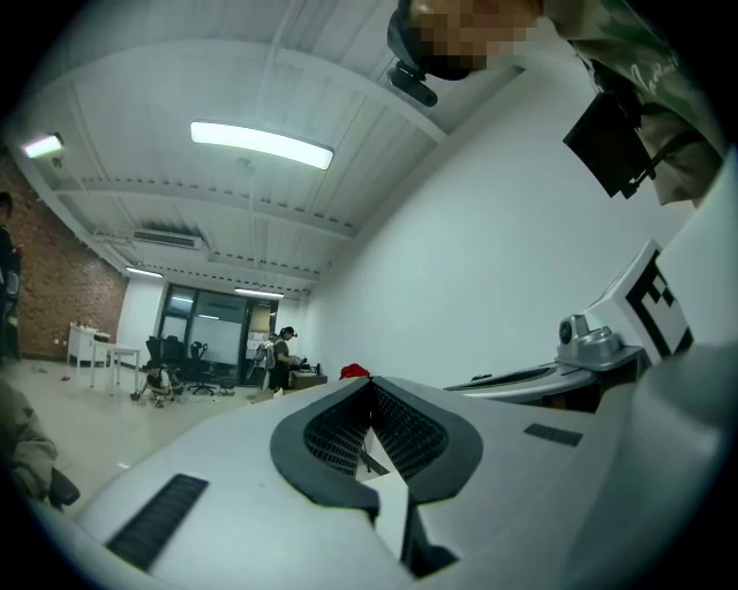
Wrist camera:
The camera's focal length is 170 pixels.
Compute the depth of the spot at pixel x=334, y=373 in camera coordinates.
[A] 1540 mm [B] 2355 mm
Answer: [B]
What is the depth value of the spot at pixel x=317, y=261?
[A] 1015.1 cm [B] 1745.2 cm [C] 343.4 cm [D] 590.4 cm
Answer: [C]
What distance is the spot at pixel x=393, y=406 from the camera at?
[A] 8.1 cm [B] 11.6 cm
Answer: [A]
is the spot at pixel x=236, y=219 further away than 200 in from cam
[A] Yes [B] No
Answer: [B]
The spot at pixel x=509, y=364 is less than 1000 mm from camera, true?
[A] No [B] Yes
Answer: [B]
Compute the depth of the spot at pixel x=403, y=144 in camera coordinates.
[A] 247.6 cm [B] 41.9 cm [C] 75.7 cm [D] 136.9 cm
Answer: [D]
